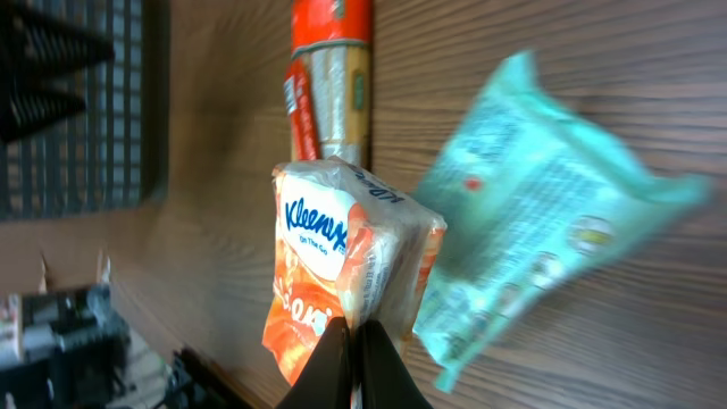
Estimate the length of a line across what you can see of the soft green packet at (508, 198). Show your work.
Physical span ≈ 6.7 cm
Edges: (458, 131), (568, 278)
Apparent span = √((568 − 458)² + (278 − 131)²) = 184 px
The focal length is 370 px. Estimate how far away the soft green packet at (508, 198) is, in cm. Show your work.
Depth = focal length × physical span ÷ apparent span = 370 × 6.7 ÷ 184 = 13.5 cm
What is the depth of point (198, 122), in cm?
52.9
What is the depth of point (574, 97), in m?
0.213
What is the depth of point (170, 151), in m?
0.595
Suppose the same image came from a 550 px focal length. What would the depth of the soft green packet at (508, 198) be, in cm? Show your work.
Depth = focal length × physical span ÷ apparent span = 550 × 6.7 ÷ 184 = 20.0 cm
